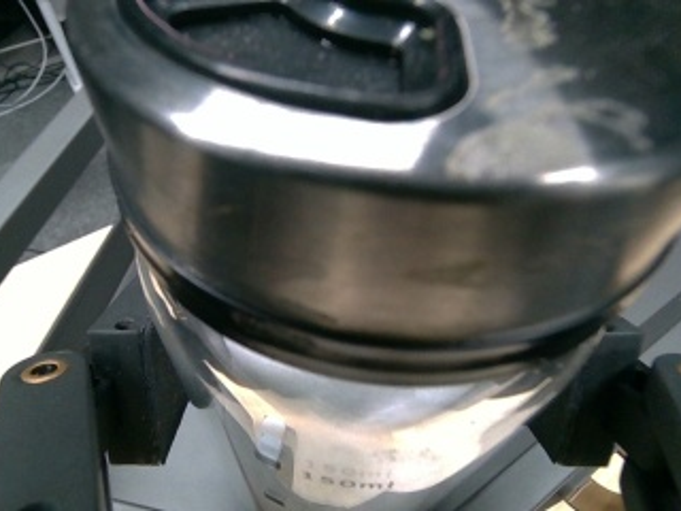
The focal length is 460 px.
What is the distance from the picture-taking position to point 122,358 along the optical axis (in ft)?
0.239

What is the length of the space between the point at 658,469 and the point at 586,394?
0.014m

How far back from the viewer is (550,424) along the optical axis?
8.7cm

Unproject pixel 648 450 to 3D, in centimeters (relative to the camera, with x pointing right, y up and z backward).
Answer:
(4.7, -3.0, -7.4)

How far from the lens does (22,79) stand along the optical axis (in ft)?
6.812

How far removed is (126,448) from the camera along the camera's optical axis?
0.076 m

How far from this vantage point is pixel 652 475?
0.073m

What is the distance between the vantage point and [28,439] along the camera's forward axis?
5.3cm

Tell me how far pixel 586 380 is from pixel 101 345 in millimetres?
81

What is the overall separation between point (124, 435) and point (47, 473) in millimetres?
27

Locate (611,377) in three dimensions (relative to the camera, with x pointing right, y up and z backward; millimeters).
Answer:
(45, -21, -81)

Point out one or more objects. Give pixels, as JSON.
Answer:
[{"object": "lid", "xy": [384, 245]}]

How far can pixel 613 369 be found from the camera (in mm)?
81

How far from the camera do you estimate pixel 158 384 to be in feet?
0.254
